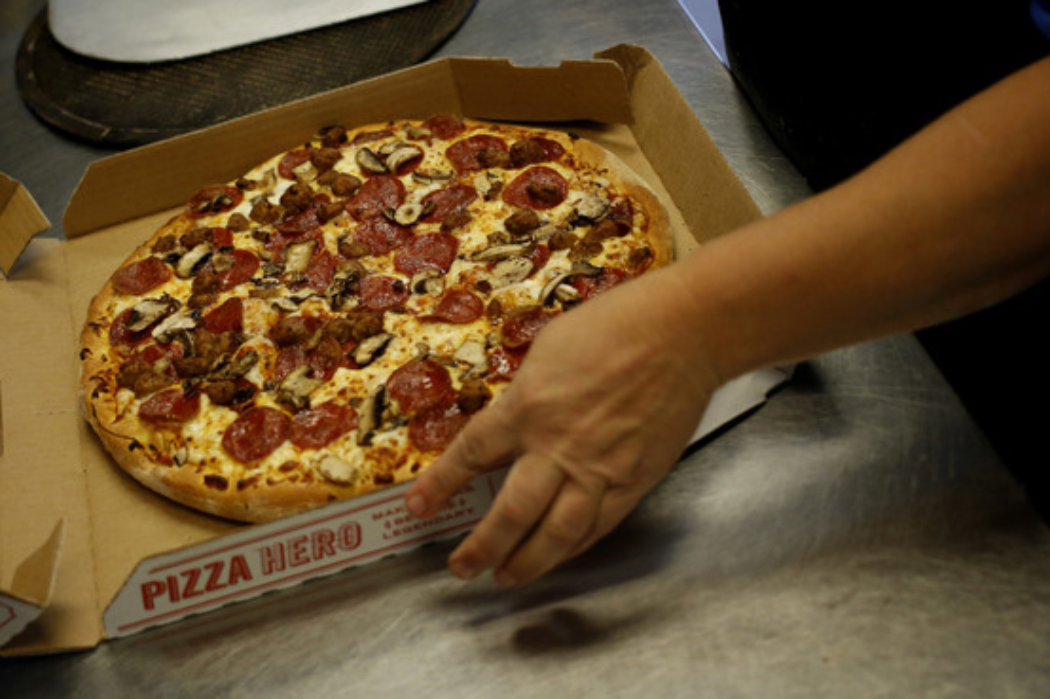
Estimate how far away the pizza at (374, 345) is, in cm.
70.5
